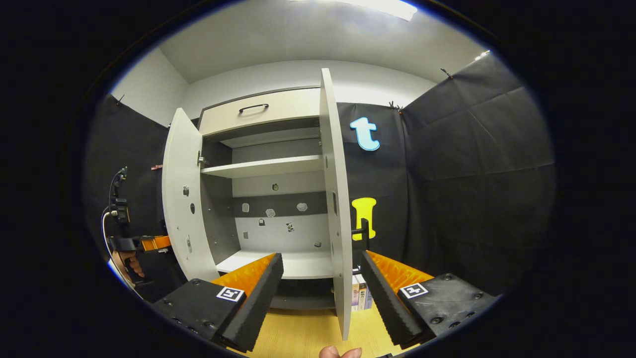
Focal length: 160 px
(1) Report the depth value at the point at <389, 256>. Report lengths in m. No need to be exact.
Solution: 1.00
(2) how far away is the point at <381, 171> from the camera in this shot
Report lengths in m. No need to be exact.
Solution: 1.04
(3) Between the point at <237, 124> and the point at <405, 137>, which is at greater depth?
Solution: point at <405, 137>
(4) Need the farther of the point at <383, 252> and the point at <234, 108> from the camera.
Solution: point at <383, 252>
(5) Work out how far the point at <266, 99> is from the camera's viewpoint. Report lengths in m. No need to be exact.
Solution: 0.51
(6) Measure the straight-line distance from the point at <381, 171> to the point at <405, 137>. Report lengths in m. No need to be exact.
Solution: 0.39
